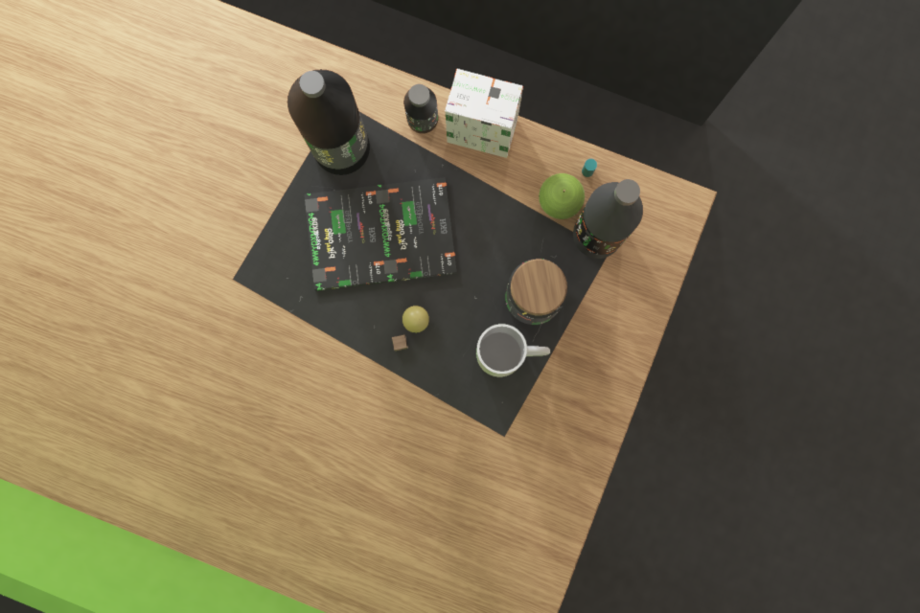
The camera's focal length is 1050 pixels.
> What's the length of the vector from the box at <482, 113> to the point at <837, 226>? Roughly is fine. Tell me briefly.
Around 1.1 meters.
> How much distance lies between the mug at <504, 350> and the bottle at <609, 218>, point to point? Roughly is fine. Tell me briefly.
I'd say 0.3 meters.
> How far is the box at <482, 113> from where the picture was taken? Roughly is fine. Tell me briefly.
1.4 meters or so.
